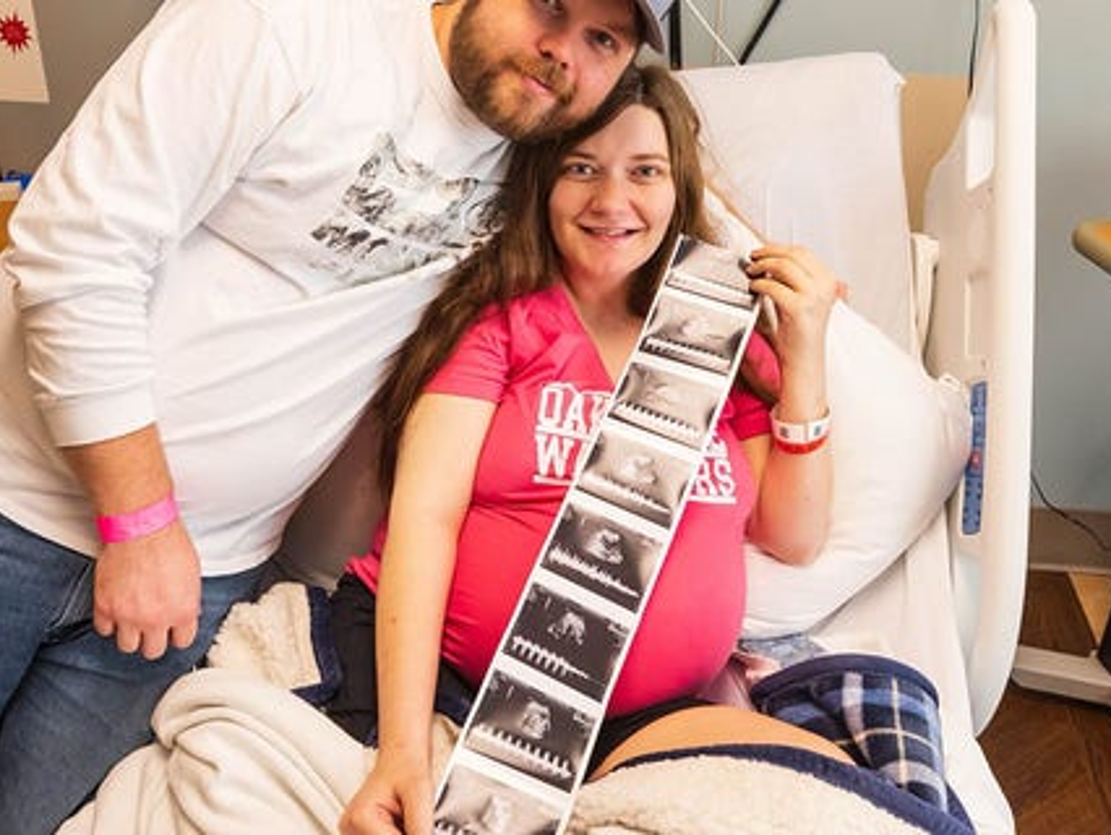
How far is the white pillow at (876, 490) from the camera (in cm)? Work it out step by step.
Endpoints: (862, 315), (747, 638)
Actual size ≈ 40.0 cm
Size in pixels = √((862 − 747)² + (638 − 315)²) = 343 px
Focal length ≈ 1180 px
Depth = focal length × actual size / size in pixels = 1180 × 40.0 / 343 = 137.6 cm
